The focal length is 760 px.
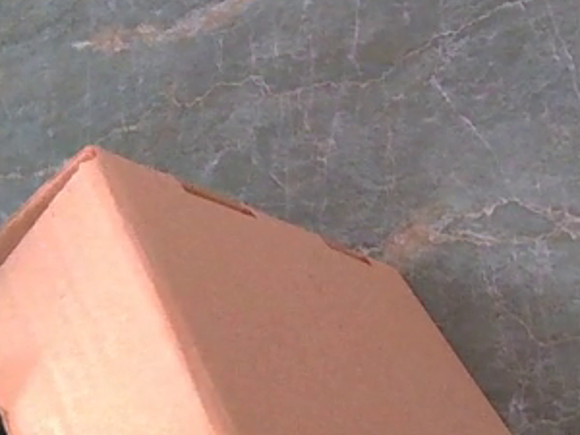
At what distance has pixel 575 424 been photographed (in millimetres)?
161

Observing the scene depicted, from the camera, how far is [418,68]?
0.21 meters

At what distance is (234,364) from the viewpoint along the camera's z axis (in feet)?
0.35

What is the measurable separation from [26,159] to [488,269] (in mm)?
217

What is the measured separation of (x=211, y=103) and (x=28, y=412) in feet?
0.52

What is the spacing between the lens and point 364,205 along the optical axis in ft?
0.69

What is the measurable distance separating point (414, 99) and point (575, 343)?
3.13 inches

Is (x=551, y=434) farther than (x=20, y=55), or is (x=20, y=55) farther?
(x=20, y=55)

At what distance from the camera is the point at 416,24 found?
21.0 cm

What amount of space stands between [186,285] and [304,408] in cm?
2.5

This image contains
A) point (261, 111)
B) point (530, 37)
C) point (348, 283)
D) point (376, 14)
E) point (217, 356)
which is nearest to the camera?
point (217, 356)

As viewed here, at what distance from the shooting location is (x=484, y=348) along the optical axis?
179 millimetres

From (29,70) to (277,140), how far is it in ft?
0.50

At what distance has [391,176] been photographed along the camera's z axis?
20.6 centimetres

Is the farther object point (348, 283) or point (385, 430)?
point (348, 283)

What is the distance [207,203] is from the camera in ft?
0.46

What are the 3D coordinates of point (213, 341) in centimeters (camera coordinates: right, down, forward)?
(-1.0, 1.7, 10.7)

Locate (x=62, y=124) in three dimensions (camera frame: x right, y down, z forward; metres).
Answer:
(-0.089, -0.037, 0.316)

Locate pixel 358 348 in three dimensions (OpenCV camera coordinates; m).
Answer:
(0.013, 0.025, 0.140)

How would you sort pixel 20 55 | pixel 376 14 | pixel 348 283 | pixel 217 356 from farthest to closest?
pixel 20 55 → pixel 376 14 → pixel 348 283 → pixel 217 356

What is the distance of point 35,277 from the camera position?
12.3 cm

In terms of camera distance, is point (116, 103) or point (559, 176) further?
point (116, 103)

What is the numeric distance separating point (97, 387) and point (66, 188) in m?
0.03
